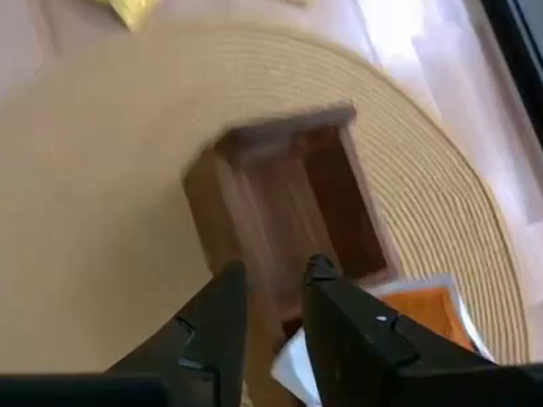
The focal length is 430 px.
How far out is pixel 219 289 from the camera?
8.6cm

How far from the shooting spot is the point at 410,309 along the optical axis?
0.612 feet

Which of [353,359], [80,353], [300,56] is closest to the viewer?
[353,359]

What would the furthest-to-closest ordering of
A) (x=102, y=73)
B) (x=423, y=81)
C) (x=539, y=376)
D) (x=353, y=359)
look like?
(x=423, y=81)
(x=102, y=73)
(x=353, y=359)
(x=539, y=376)

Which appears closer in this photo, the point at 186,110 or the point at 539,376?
the point at 539,376

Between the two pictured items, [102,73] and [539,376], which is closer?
[539,376]

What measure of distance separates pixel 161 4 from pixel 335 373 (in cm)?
24.8

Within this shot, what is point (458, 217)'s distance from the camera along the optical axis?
12.42 inches

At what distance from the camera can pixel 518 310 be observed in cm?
31.7

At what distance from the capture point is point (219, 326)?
7.0cm

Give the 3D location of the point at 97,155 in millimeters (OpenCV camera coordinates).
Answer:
(-92, -26, 221)

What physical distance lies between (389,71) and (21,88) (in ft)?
0.803

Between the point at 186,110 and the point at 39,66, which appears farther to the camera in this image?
the point at 186,110

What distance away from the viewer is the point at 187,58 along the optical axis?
0.848ft

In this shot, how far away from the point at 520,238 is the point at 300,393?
243mm

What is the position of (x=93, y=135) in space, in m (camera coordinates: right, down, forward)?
(-0.095, -0.036, 0.222)

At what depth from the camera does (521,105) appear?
0.374 meters

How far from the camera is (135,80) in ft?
0.787

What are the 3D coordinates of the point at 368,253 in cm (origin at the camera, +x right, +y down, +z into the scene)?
(4.9, 2.6, 22.3)

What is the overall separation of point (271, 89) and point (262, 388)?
0.586ft

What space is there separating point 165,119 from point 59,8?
8.4 centimetres

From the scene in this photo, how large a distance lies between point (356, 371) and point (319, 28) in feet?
0.921

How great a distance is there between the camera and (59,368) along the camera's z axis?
0.193 m
